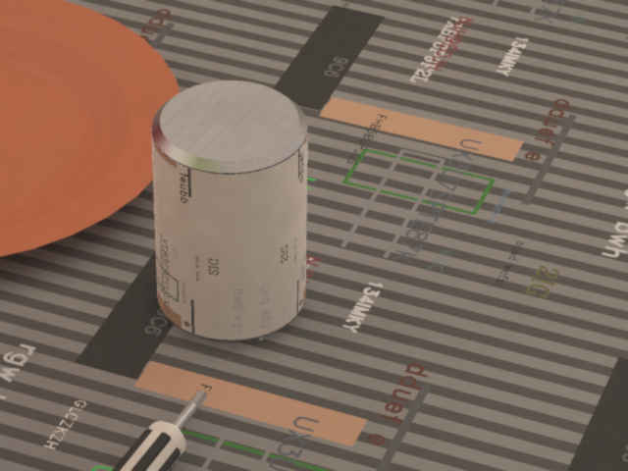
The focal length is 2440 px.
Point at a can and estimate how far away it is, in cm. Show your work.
Location: (230, 210)
Opposite edges: (229, 80), (229, 341)
Size in the image = 341 - 80 = 261 px
True size ≈ 12.7 cm
Distance from the camera = focal length * true size / size in the image = 2440 * 12.7 / 261 = 118.7 cm
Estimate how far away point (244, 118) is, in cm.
115.3
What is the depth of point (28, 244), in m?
1.224
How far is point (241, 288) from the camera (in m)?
1.168
